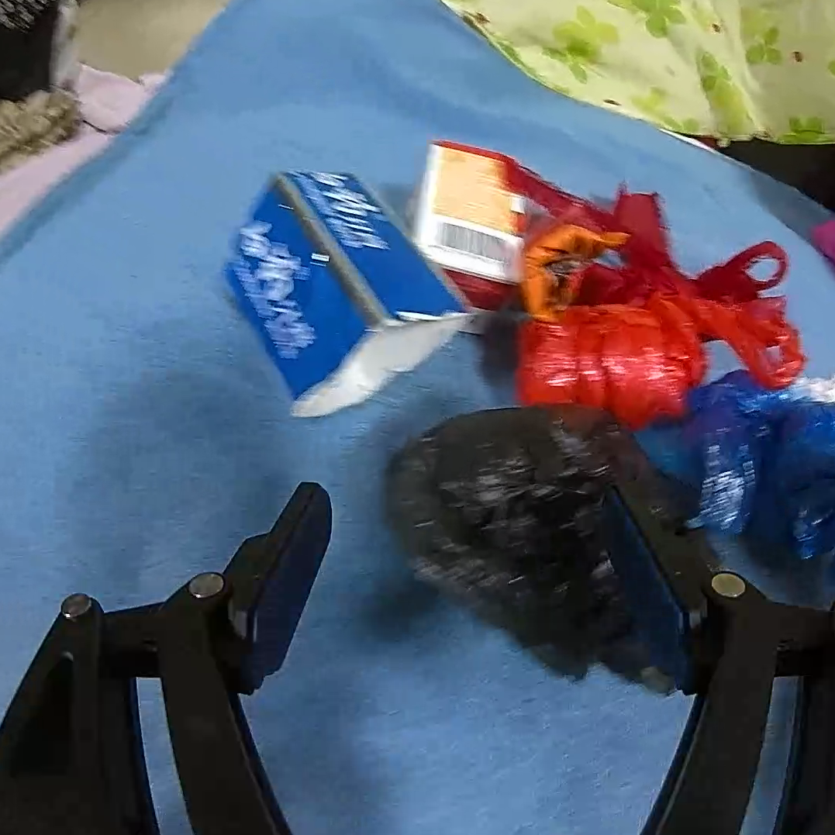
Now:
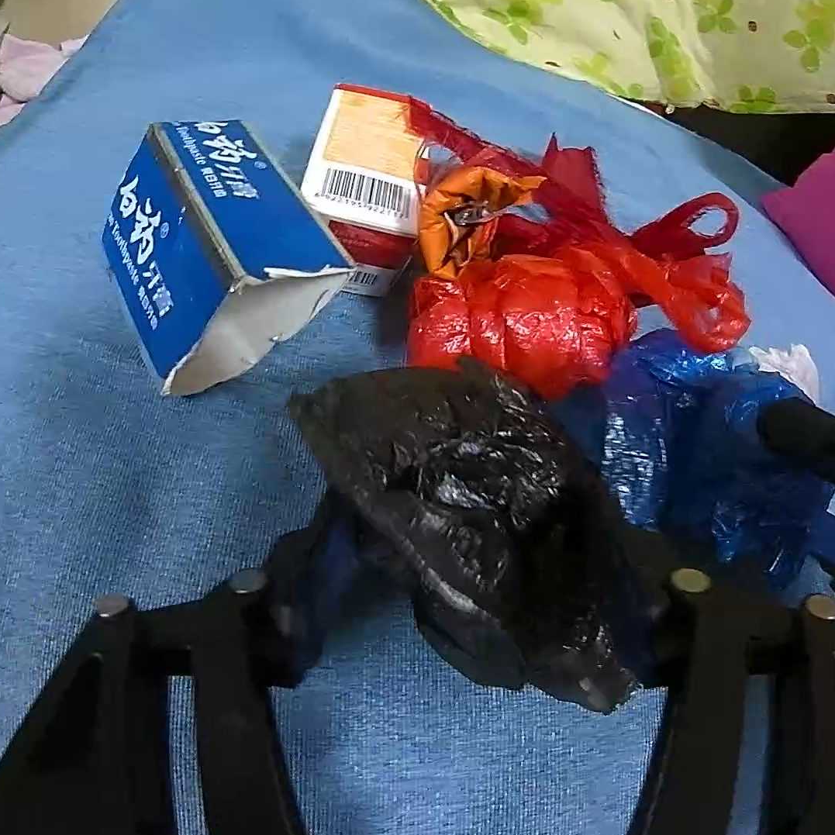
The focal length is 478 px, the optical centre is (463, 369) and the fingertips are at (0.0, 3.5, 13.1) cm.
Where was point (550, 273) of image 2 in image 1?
[642, 322]
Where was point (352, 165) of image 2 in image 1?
[458, 218]
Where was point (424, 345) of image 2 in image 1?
[533, 379]
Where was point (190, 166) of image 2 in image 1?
[317, 216]
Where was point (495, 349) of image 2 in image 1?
[596, 385]
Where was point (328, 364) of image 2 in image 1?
[437, 392]
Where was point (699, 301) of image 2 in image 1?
[761, 342]
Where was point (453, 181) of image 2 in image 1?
[551, 238]
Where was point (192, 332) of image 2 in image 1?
[330, 363]
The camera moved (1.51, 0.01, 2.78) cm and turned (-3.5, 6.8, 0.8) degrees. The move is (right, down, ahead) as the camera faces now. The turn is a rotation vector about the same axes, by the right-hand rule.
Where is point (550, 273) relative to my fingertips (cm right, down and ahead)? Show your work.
Same point in image 1: (642, 322)
Lens distortion: too large to triangulate
Estimated depth: about 15.5 cm
Right of the camera = (x - centre x) * depth / focal length = (550 - 463) * 15.5 / 478 = 2.8 cm
Down from the camera = (y - centre y) * depth / focal length = (273 - 369) * 15.5 / 478 = -3.1 cm
Offset = (right, down, depth) - fingertips = (2.8, -3.1, 15.5) - (0.0, 3.5, 13.1) = (2.8, -6.6, 2.4) cm
Would closing now pinch that exact spot? no
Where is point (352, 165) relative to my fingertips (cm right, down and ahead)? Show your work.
Same point in image 1: (458, 218)
Lens distortion: too large to triangulate
Estimated depth: about 16.1 cm
Right of the camera: about -4.1 cm
Down from the camera: about -7.5 cm
Offset = (right, down, depth) - fingertips = (-4.1, -7.5, 16.1) - (0.0, 3.5, 13.1) = (-4.1, -11.0, 3.0) cm
Would closing now pinch that exact spot? no
